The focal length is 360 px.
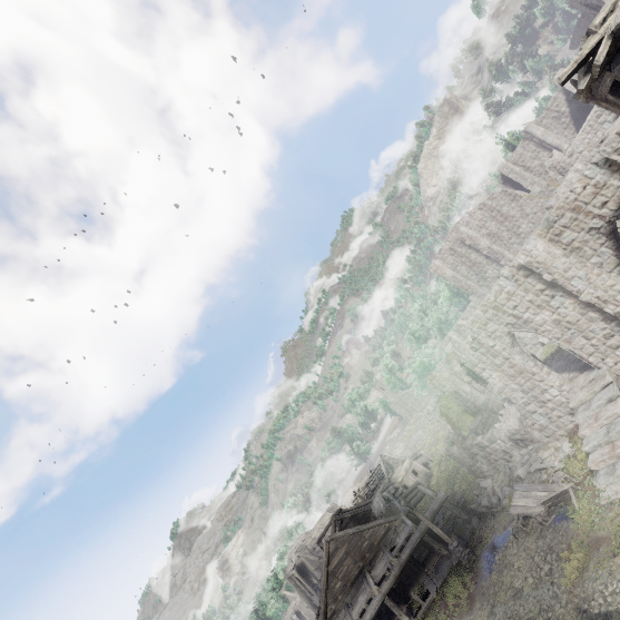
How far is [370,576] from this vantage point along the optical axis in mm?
22807

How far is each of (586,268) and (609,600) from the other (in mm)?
11434

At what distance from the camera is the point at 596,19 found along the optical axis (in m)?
7.26

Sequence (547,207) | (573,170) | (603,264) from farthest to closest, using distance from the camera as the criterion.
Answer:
(573,170) → (547,207) → (603,264)

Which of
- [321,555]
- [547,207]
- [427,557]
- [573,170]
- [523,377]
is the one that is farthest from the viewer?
[321,555]

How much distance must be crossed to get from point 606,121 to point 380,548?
35.6 metres

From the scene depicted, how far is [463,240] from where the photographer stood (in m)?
36.4

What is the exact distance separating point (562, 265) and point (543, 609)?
13172 millimetres

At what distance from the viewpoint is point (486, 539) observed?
19705mm

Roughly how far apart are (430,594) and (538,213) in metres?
31.1

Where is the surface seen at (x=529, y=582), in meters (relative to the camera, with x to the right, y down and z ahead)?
(9.01, 11.08, 14.24)

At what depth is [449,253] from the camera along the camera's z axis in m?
38.4

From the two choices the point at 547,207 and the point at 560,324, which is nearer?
the point at 560,324

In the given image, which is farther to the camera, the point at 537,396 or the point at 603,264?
the point at 537,396

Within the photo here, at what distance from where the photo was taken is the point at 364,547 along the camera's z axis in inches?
965

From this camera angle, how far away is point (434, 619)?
1917 cm

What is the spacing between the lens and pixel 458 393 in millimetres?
27059

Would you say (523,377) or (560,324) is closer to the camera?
(560,324)

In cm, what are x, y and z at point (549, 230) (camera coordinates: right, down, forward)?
(1036, -341, 1468)

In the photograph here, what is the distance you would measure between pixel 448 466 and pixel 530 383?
19026 millimetres

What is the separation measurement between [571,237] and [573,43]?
43.6 m

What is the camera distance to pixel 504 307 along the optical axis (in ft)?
57.1

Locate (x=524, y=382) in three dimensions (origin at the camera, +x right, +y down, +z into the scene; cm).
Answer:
(1159, 384, 1850)
